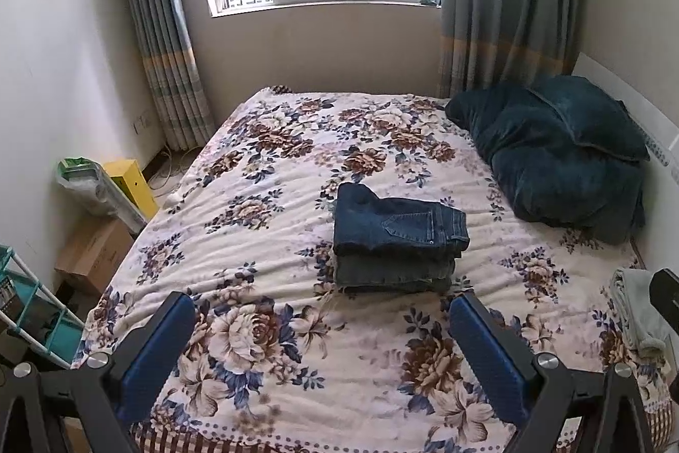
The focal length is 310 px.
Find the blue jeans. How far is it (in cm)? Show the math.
Position in the image: (398, 243)
Endpoints: (333, 236), (469, 239)
Apparent size = √((469 - 333)² + (239 - 236)²) = 136 px
Real size ≈ 31.0 cm
Depth = focal length · real size / apparent size = 310 · 31.0 / 136 = 70.7 cm
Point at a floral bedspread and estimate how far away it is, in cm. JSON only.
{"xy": [267, 366], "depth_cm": 60.7}
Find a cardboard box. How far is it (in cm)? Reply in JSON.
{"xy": [89, 254], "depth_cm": 118.0}
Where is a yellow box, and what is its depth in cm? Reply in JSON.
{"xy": [130, 183], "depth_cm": 143.9}
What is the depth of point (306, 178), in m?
1.088
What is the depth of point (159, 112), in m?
1.902
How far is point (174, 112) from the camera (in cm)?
189.4
